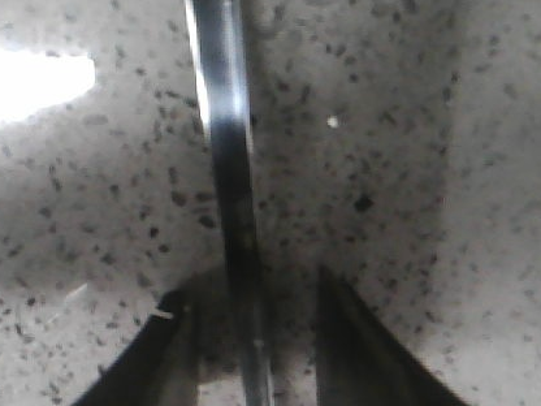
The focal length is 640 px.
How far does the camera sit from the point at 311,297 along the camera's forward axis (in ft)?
0.414

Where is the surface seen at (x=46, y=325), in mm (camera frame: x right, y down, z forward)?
(-42, 23, 120)

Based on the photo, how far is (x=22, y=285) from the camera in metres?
0.116

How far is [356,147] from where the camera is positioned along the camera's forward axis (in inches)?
4.50

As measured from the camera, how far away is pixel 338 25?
0.105 m

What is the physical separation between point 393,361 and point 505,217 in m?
0.050

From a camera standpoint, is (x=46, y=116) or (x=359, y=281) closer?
(x=46, y=116)

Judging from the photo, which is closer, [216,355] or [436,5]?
[436,5]

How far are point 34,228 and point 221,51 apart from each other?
0.045 m

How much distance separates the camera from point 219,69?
0.338 ft

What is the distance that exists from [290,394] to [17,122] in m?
0.077

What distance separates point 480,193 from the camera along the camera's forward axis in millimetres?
122

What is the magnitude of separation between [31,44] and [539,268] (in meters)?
0.104

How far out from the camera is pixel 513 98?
11.5cm

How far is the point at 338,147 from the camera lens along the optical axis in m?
0.114

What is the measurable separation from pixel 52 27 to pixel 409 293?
82 millimetres

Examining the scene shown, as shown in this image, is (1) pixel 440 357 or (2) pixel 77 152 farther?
(1) pixel 440 357

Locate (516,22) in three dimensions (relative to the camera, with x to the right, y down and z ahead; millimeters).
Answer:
(42, -31, 109)

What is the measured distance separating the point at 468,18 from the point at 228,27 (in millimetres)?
41

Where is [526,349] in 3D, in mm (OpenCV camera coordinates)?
(54, 30, 140)

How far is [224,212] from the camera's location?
11.5 centimetres
